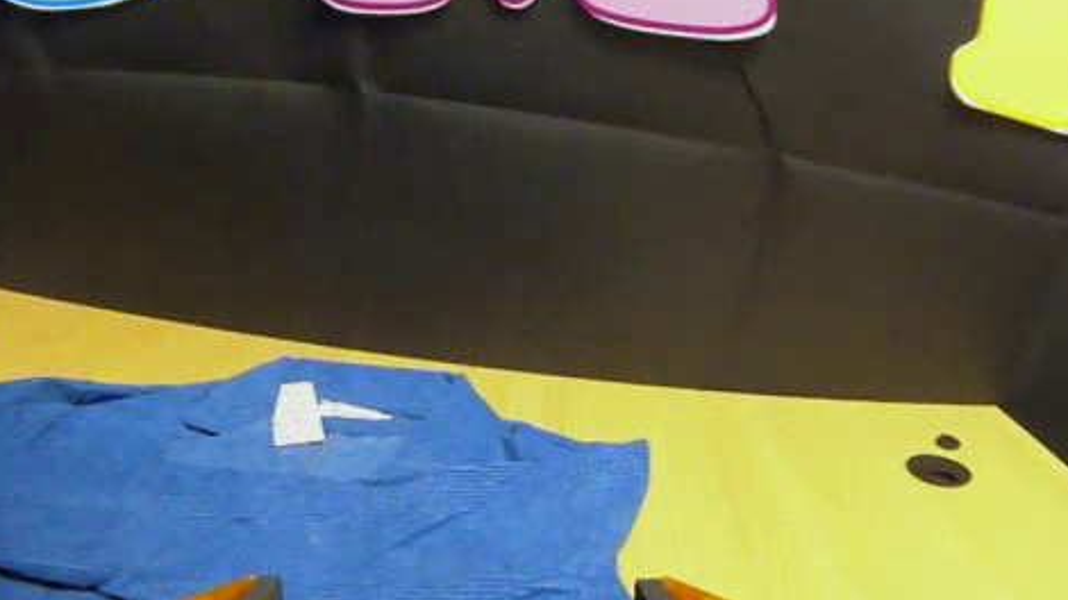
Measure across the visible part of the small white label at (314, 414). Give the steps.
Physical size ≈ 8.0 cm
Endpoints: (273, 414), (389, 414)
Apparent size = 389 - 273 = 116 px
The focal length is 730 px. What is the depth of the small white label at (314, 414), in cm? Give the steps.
Distance from the camera = focal length · physical size / apparent size = 730 · 8.0 / 116 = 50.3 cm
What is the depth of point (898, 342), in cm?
55.4
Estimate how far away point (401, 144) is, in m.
0.569
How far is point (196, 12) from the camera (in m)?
0.552
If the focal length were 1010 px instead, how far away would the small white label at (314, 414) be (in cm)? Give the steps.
Distance from the camera = focal length · physical size / apparent size = 1010 · 8.0 / 116 = 69.7 cm
